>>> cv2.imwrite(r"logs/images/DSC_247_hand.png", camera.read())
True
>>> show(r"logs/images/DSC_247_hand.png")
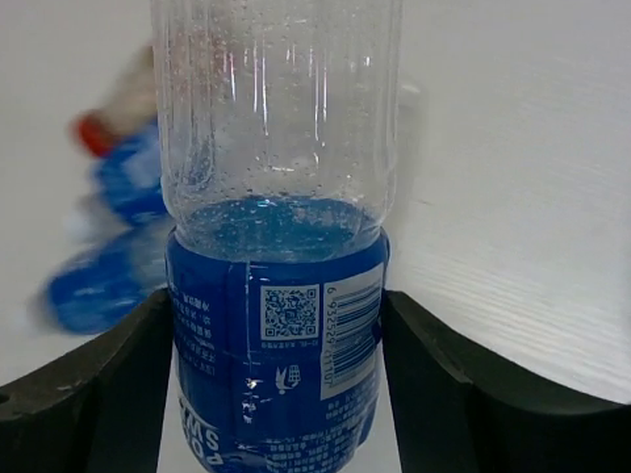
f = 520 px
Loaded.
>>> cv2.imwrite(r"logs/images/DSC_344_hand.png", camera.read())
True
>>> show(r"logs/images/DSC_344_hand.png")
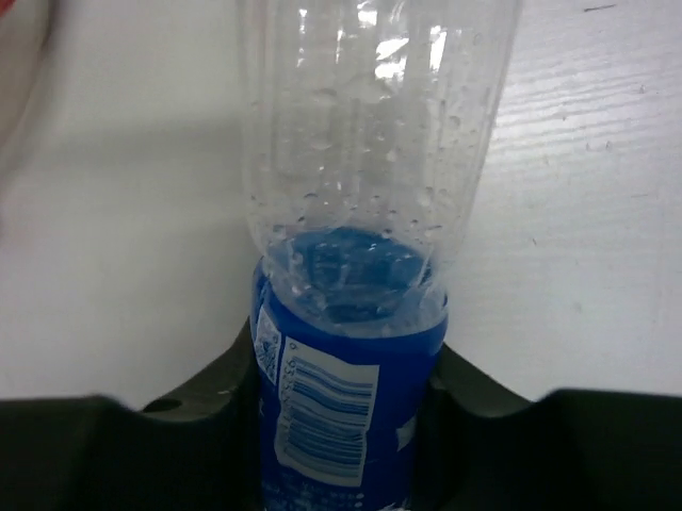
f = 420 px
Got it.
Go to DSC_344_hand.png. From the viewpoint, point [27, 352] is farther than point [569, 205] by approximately 40 mm.
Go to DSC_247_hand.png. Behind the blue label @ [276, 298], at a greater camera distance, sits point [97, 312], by 217 mm.
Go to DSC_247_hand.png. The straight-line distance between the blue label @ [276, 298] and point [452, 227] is 254 mm.
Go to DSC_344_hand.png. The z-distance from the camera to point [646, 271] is 152 mm.
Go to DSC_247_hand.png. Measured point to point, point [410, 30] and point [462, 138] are 90 mm apart.
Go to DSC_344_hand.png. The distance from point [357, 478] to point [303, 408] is 19 mm.
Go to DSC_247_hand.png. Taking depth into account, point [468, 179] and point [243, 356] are 269 mm apart.
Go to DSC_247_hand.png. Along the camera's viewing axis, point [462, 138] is 355 mm out.
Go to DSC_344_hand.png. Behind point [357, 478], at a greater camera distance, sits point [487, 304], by 74 mm.
